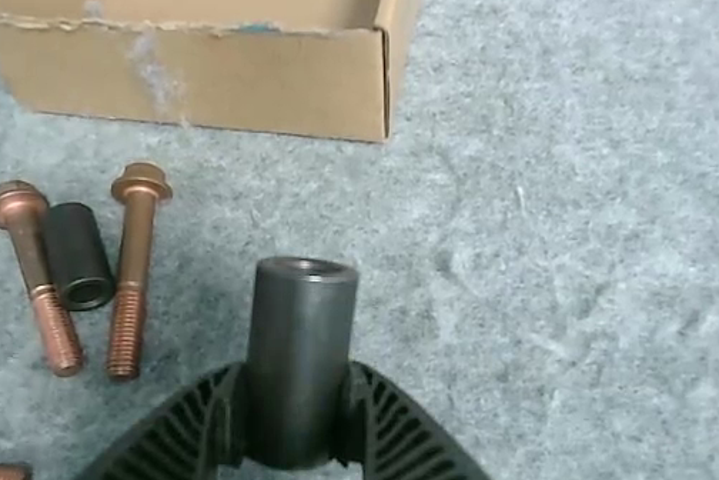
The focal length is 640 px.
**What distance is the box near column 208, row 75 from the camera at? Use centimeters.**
21.7 cm

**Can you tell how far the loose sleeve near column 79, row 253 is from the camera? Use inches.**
8.2 in

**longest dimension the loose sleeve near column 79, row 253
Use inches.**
1.5 in

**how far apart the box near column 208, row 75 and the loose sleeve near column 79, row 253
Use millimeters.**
73 mm

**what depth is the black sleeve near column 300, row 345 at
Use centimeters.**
11.7 cm

